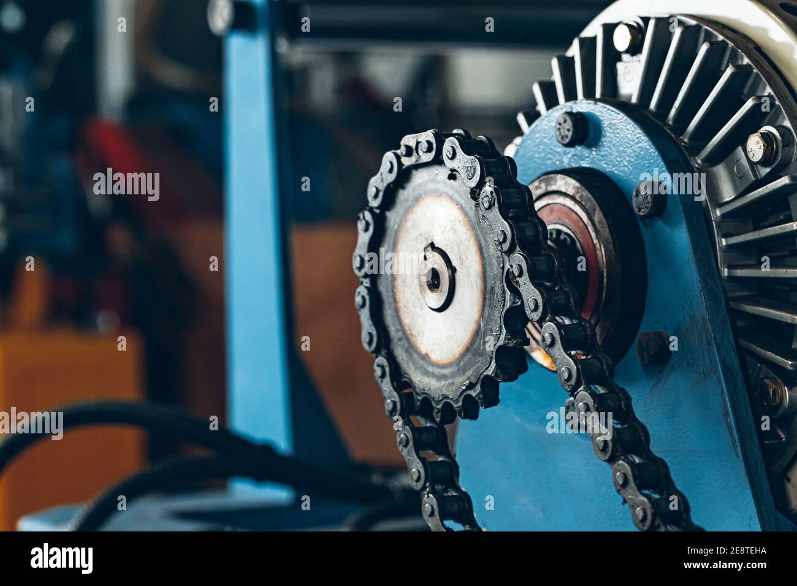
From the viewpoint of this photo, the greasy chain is 69.7 centimetres away.
